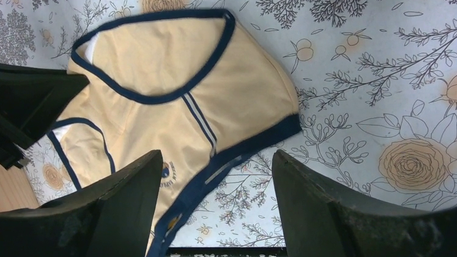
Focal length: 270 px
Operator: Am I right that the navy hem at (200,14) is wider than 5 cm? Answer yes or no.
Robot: yes
